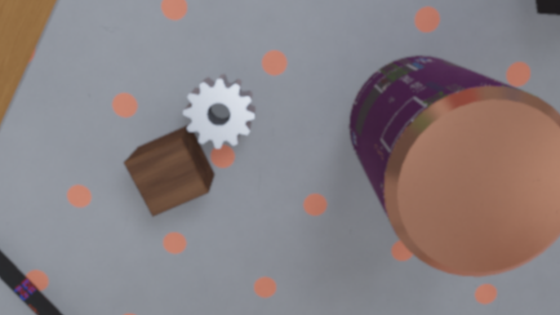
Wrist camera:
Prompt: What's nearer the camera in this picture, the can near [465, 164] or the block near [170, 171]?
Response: Of the block near [170, 171] and the can near [465, 164], the one nearer the lens is the can.

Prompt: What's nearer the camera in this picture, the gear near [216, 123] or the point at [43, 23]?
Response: Of the point at [43, 23] and the gear near [216, 123], the one nearer the lens is the gear near [216, 123].

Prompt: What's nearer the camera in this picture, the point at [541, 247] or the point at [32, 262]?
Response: Of the point at [32, 262] and the point at [541, 247], the one nearer the lens is the point at [541, 247].

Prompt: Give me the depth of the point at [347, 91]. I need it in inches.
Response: The camera depth at the point at [347, 91] is 11.8 inches.

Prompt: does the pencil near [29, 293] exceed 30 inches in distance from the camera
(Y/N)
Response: N

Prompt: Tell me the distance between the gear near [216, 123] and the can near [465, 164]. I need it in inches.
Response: The vector from the gear near [216, 123] to the can near [465, 164] has a length of 5.4 inches.

